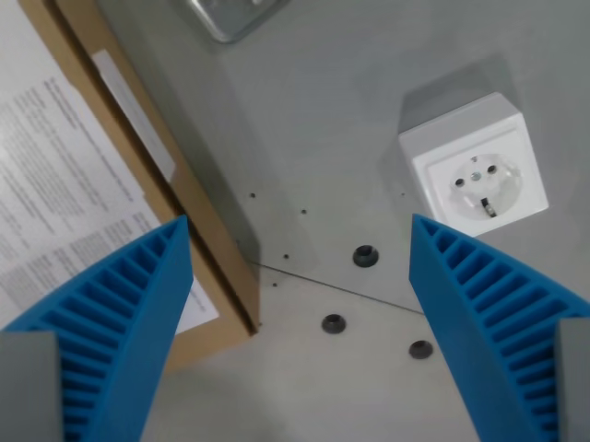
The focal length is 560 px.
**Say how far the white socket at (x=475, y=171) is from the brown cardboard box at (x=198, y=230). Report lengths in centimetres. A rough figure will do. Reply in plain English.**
Close to 16 cm.

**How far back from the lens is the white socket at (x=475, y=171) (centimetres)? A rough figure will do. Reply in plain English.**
32 cm from the camera.

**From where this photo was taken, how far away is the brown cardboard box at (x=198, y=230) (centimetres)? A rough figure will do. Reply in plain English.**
Looks like 32 cm.

